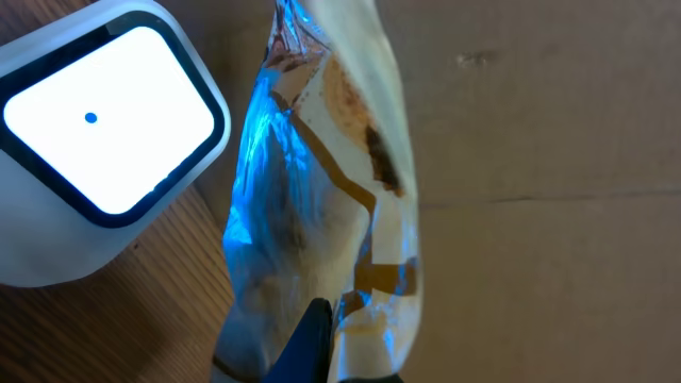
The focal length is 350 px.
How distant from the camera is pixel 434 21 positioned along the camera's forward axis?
18.6 cm

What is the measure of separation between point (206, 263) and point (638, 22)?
0.314 m

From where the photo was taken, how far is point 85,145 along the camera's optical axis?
140mm

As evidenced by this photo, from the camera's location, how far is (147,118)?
0.520 feet

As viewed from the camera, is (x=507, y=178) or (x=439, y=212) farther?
(x=439, y=212)

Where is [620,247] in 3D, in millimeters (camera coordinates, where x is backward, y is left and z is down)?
(-231, -192, 39)

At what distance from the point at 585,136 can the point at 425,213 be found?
0.351 feet

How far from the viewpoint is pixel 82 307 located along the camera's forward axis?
19.5 centimetres

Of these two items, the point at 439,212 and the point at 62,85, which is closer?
the point at 62,85

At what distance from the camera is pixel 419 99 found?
0.208 m

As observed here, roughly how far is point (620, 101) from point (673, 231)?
10.1 cm

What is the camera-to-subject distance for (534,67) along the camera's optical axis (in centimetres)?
18.7

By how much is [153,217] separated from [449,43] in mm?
180

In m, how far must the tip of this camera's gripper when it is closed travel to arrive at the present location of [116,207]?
0.115

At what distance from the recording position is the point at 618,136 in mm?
197

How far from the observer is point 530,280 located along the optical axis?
0.260 meters

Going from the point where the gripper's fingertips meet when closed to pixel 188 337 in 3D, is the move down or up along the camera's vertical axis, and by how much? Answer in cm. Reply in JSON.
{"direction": "down", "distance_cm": 7.7}

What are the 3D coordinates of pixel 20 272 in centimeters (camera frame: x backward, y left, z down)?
(-14.1, 13.0, 3.4)

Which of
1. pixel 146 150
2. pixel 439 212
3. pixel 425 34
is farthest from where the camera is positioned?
pixel 439 212

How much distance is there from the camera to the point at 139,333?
22.4cm

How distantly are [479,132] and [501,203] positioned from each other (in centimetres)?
5.5

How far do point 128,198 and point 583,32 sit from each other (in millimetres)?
237

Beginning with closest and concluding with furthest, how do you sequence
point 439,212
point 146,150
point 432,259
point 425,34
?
point 146,150
point 425,34
point 439,212
point 432,259

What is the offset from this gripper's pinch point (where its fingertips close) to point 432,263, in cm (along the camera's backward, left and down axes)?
(-17.7, -7.5, 2.3)

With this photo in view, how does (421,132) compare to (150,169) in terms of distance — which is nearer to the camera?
(150,169)

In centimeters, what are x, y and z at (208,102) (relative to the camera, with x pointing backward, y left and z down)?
(-18.0, 6.8, -4.6)

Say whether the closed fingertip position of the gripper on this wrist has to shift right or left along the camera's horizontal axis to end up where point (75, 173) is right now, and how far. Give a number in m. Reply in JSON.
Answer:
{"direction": "left", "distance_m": 0.105}
